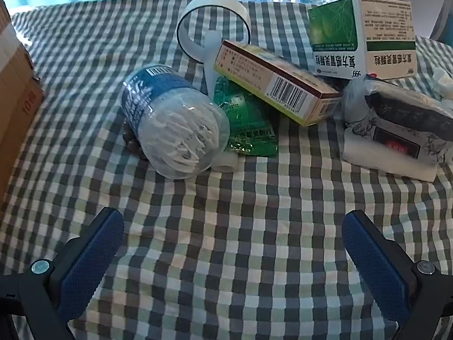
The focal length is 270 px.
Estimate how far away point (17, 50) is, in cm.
19.9
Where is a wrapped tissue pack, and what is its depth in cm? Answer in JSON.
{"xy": [402, 126], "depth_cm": 20.3}
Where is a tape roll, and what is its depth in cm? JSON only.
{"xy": [212, 24], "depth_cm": 36.8}
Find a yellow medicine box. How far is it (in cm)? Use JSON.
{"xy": [277, 80], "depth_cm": 21.6}
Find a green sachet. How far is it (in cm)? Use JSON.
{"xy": [249, 120], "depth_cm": 23.7}
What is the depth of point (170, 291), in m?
0.17
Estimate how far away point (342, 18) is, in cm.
21.5
